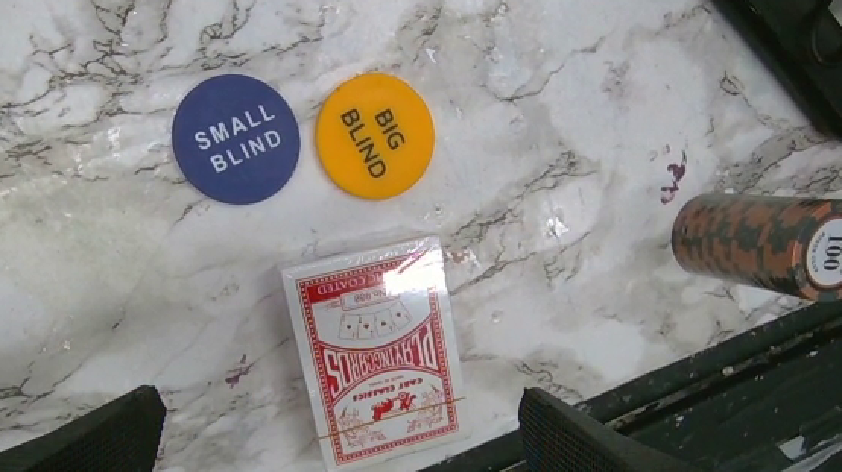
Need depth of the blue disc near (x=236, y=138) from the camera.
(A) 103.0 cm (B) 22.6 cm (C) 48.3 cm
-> B
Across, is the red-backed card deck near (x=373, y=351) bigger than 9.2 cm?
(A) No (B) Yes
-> A
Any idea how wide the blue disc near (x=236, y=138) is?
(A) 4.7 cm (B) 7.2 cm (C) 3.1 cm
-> A
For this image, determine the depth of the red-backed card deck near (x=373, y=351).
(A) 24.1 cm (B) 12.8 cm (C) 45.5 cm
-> A
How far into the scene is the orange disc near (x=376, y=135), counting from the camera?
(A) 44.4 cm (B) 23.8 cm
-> B
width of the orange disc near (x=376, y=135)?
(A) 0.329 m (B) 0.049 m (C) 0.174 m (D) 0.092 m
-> B
